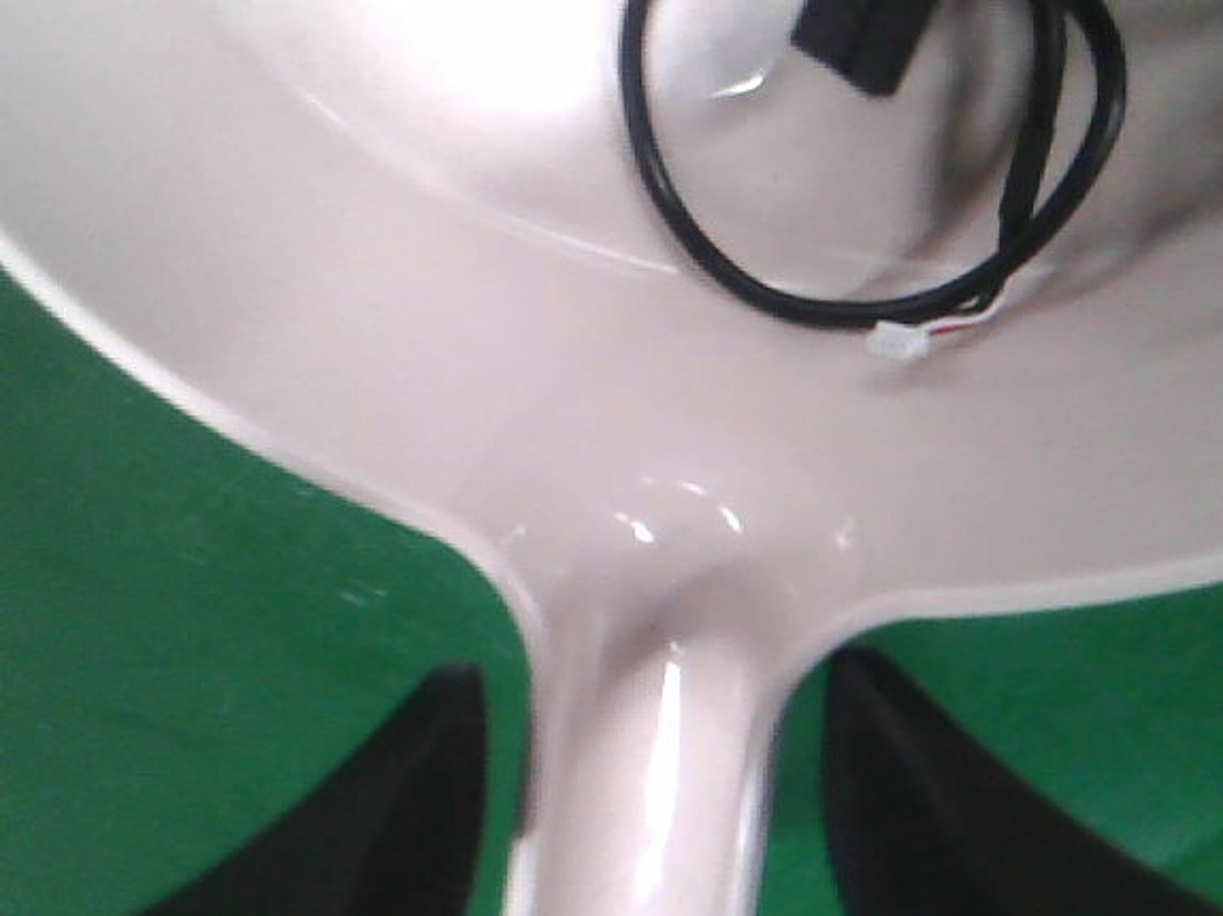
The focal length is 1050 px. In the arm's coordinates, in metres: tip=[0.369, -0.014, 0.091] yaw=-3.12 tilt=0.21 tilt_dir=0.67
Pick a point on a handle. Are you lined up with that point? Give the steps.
Handle: at (642, 833)
Where the gripper would land: (652, 728)
Error right in the image ≈ 0.000 m
Error up in the image ≈ -0.009 m
Image right, in the arm's axes = (cos(yaw), sin(yaw)) = (cos(-3.12), sin(-3.12)) = (-1.000, -0.022)
Image up, in the arm's axes = (-sin(yaw), cos(yaw)) = (0.022, -1.000)
Move = error right × image right + error up × image up = 0.000 × (-1.000, -0.022) + (-0.009) × (0.022, -1.000) = (0.000, 0.009) m
Target = tip + move = (0.369, -0.014) + (0.000, 0.009) = (0.369, -0.005) m
Distance to move = √(0.000² + 0.009²) = 0.009 m
Lined up (within 0.02 m)? 0.009 < 0.02, so yes
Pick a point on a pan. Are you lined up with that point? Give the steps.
Pan: at (429, 320)
Where the gripper would land: (652, 728)
Error right in the image ≈ -0.034 m
Error up in the image ≈ 0.035 m
Image right, in the arm's axes = (cos(yaw), sin(yaw)) = (cos(-3.12), sin(-3.12)) = (-1.000, -0.022)
Image up, in the arm's axes = (-sin(yaw), cos(yaw)) = (0.022, -1.000)
Move = error right × image right + error up × image up = -0.034 × (-1.000, -0.022) + 0.035 × (0.022, -1.000) = (0.035, -0.034) m
Target = tip + move = (0.369, -0.014) + (0.035, -0.034) = (0.404, -0.048) m
Distance to move = √(0.035² + (-0.034)²) = 0.049 m
Lined up (within 0.02 m)? 0.049 ≥ 0.02, so no
